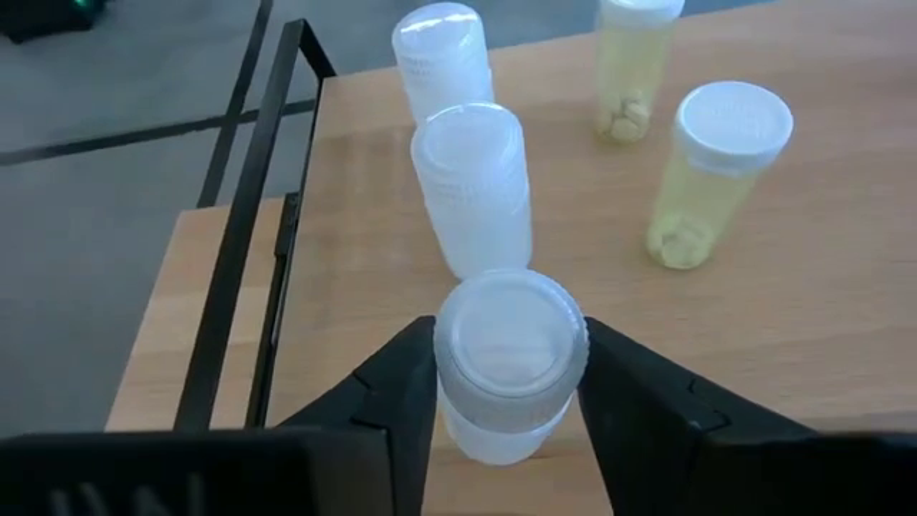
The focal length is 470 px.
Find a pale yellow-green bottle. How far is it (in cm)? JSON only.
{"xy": [734, 119], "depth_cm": 11.9}
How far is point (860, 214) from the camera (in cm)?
16.4
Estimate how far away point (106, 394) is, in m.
1.346
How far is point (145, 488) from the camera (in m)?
0.035
